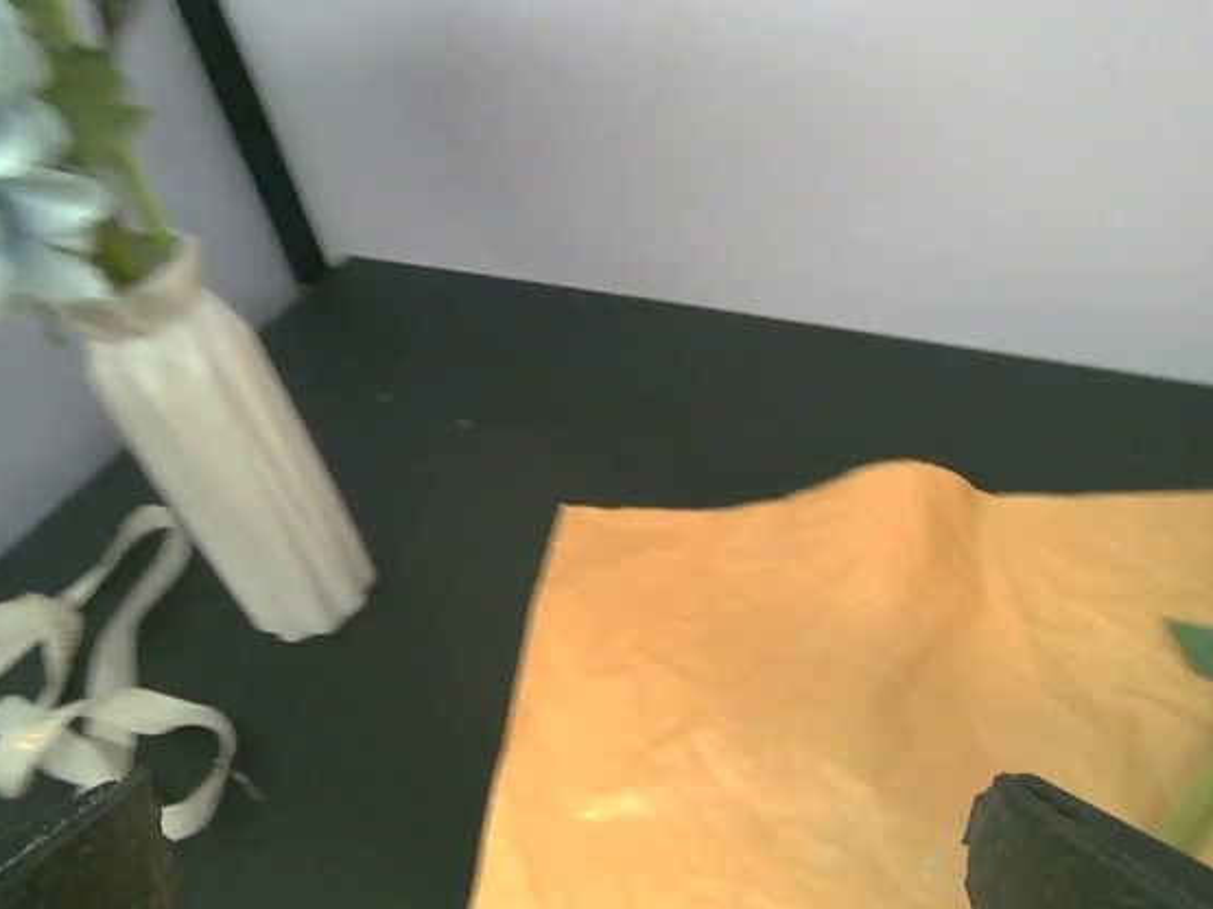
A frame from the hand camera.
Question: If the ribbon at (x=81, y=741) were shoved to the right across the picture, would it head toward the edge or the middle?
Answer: The middle.

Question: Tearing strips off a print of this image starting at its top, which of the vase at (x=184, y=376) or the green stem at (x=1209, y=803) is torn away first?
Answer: The vase.

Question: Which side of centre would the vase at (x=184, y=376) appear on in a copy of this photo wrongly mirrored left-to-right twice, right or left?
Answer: Left.

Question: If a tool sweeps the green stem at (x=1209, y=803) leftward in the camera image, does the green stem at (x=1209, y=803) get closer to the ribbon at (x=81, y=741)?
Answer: Yes.

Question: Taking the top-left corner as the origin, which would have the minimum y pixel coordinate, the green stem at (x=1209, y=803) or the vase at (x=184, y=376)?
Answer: The vase.

